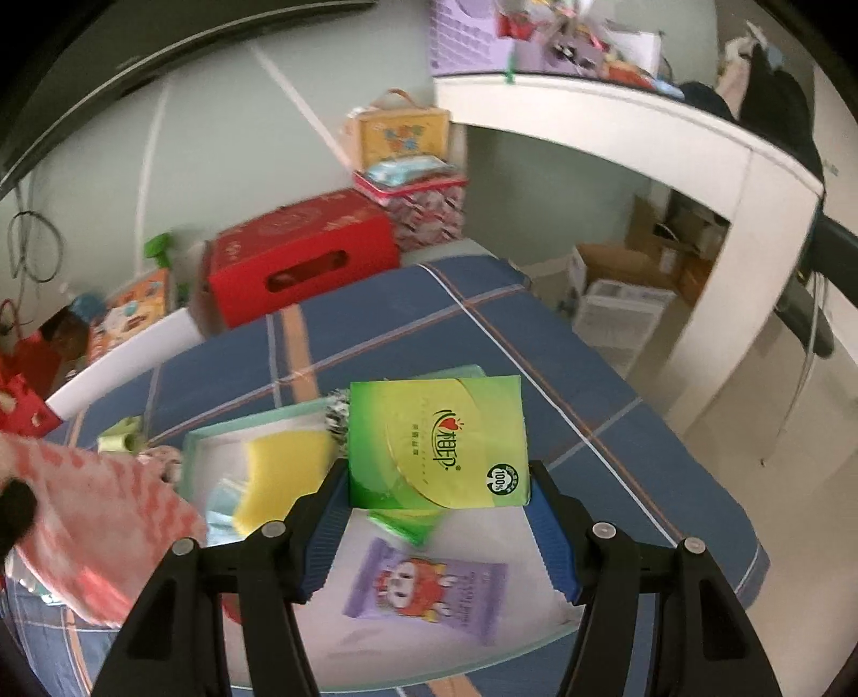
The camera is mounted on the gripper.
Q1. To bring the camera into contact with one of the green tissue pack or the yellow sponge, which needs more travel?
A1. the yellow sponge

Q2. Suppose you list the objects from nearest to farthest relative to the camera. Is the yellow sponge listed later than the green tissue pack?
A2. yes

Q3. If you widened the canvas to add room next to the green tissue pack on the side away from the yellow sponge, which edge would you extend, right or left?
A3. right

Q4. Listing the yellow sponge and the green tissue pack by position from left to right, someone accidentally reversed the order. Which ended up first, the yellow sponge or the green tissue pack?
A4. the green tissue pack

